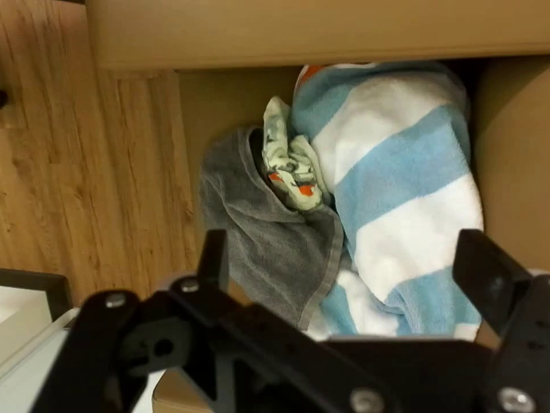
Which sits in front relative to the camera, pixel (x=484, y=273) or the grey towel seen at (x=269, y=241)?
Pixel (x=484, y=273) sits closer.
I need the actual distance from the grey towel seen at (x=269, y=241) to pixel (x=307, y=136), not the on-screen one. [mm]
186 millimetres
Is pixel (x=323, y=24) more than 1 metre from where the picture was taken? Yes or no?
No.
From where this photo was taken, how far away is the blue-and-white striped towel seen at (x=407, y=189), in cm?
That's 58.7 centimetres.
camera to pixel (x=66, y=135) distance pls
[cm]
It's about 143.9 centimetres away.
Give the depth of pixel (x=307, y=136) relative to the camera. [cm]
It's 67.7 centimetres away.
